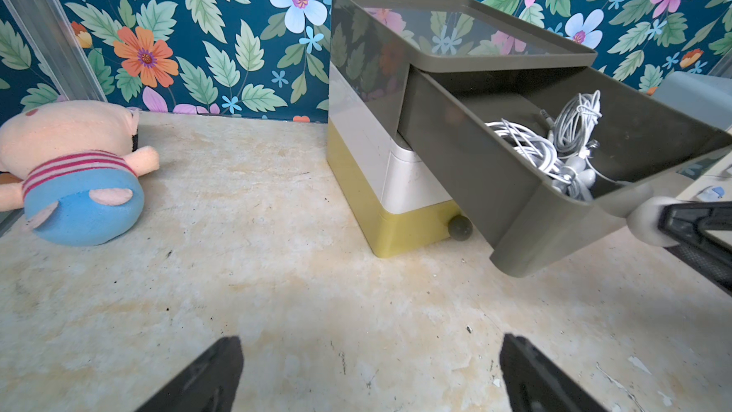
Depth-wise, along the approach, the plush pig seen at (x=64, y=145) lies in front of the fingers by 204 millimetres.
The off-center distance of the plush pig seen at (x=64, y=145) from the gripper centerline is 309 millimetres to the left.
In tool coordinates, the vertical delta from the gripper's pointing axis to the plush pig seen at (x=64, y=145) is 3 millimetres up.
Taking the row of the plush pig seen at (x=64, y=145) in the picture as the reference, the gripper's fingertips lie below it.
